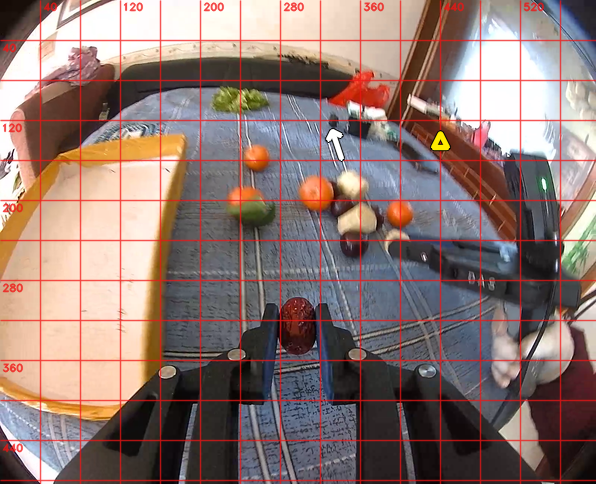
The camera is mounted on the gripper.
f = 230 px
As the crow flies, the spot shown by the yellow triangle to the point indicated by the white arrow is 37.9 inches.
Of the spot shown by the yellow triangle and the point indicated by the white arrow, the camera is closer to the point indicated by the white arrow.
